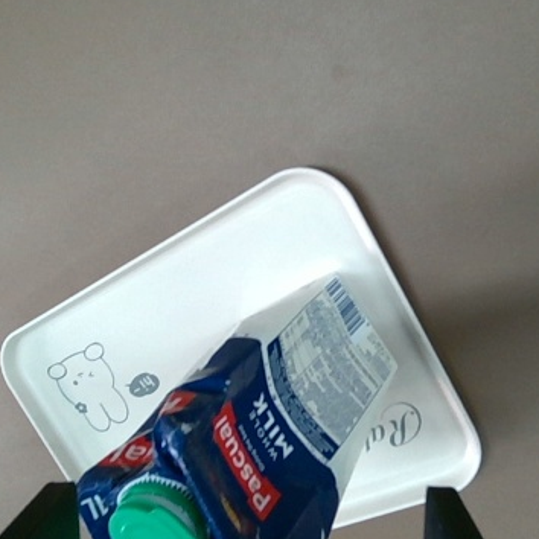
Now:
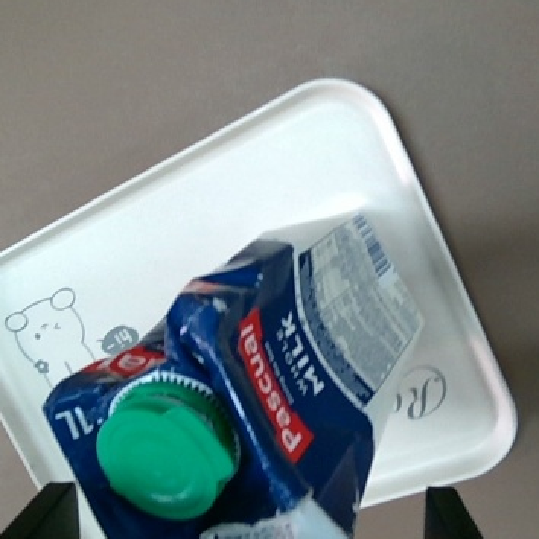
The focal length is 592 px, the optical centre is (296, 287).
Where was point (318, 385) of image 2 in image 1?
[288, 449]
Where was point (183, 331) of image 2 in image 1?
[163, 444]
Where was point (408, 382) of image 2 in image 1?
[388, 416]
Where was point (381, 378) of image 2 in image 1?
[347, 431]
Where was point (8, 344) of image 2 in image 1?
[52, 390]
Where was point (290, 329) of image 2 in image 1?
[261, 407]
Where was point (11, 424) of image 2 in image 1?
[59, 456]
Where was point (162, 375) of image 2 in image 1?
[150, 477]
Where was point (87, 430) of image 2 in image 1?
[104, 511]
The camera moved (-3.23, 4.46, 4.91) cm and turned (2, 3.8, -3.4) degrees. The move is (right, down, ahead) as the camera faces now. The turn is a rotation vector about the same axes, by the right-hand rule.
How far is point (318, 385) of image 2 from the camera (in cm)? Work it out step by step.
Match in image 1: (288, 449)
Lens distortion: small
With the camera's turn undone = (288, 449) rotated by (-2, -3.8, 3.4) degrees = (238, 470)
Parallax in y = 470 - 385 = 85 px
Pixels from centre = 470 - 287 = 183 px
Depth = (focal length × move down - pixels from centre × move ahead) / parallax = (592 × 4.46 - 183 × 4.91) / 85 = (2640.32 - 898.53) / 85 = 1741.79 / 85 = 20.5 cm
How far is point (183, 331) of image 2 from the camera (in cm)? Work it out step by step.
Match in image 1: (163, 444)
Lens distortion: small
With the camera's turn undone = (163, 444) rotated by (-2, -3.8, 3.4) degrees = (110, 460)
Parallax in y = 460 - 331 = 129 px
Pixels from centre = 460 - 287 = 173 px
Depth = (focal length × move down - pixels from centre × move ahead) / parallax = (592 × 4.46 - 173 × 4.91) / 129 = (2640.32 - 849.43) / 129 = 1790.89 / 129 = 13.9 cm
